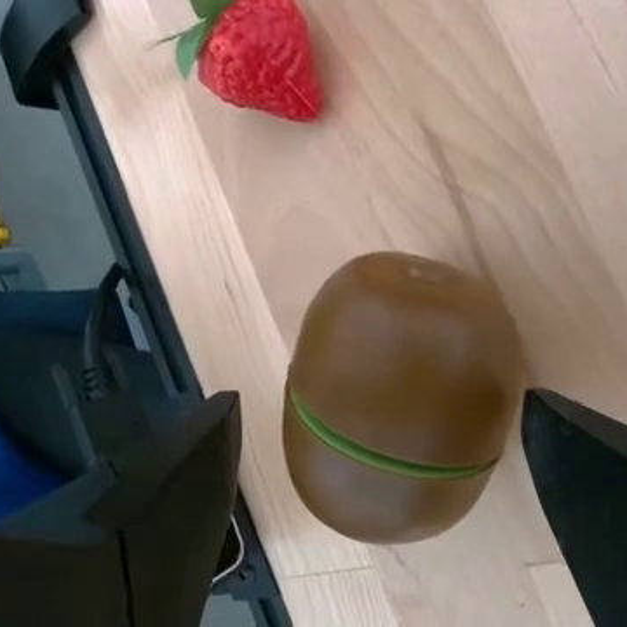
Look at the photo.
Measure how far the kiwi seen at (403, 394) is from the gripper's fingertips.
0.6 cm

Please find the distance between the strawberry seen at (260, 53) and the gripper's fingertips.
9.3 cm

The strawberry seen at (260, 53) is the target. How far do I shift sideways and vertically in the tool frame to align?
2.7 cm to the left and 6.8 cm up

